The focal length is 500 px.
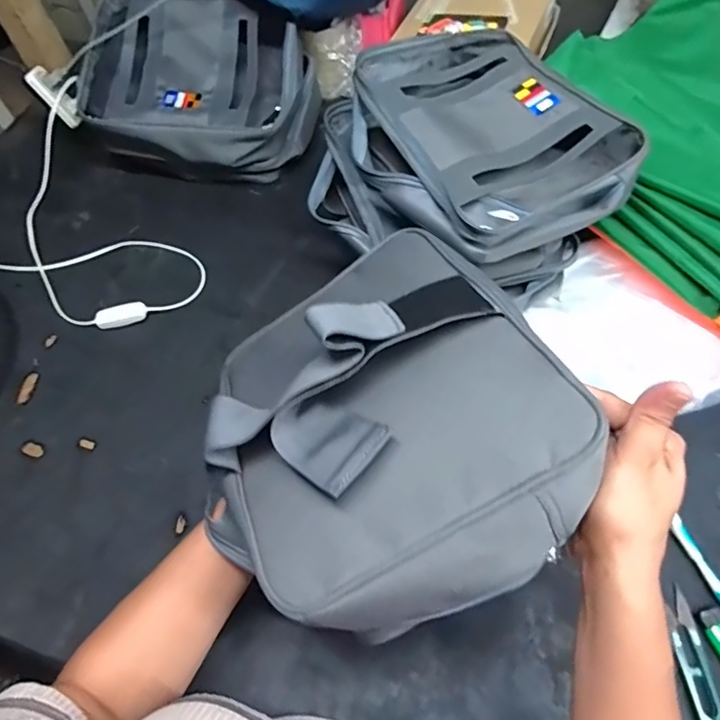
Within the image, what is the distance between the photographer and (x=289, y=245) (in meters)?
0.663

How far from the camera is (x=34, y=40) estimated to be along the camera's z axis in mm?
953

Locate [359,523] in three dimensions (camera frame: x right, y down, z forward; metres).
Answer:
(0.000, 0.093, 0.285)

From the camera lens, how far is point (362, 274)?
447mm

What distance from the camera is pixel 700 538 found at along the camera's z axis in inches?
17.80

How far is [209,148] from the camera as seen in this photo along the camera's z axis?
0.657 metres

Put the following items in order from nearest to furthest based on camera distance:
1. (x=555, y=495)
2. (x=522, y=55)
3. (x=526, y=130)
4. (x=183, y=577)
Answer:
(x=555, y=495), (x=183, y=577), (x=526, y=130), (x=522, y=55)

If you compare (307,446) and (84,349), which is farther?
(84,349)

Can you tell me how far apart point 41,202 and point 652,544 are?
30.61 inches

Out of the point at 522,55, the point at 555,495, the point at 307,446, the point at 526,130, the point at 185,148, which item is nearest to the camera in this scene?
the point at 555,495

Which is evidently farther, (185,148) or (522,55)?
(185,148)

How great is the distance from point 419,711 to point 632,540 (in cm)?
24.9

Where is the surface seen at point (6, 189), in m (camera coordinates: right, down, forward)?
(-0.499, -0.241, 0.706)

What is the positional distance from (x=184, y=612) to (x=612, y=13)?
3.277 feet

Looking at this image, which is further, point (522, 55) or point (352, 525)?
point (522, 55)

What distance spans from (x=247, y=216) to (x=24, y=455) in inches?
15.44

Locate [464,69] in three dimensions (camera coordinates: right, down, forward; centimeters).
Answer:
(12.0, -33.2, 57.5)

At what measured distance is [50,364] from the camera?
582mm

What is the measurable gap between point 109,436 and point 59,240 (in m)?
0.309

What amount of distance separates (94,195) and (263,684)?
25.98 inches

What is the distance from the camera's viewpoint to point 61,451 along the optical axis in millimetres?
529

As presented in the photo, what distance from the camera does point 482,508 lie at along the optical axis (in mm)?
266

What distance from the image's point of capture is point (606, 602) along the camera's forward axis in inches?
10.52
